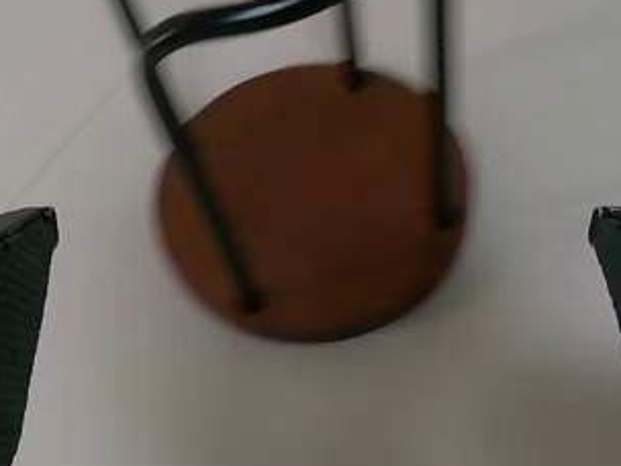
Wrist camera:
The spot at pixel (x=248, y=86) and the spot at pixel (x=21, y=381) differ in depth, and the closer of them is the spot at pixel (x=21, y=381).
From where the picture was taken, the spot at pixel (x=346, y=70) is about 28 centimeters away.
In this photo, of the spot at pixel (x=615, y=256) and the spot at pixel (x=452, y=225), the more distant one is the spot at pixel (x=452, y=225).
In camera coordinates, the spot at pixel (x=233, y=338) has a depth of 23 centimeters.
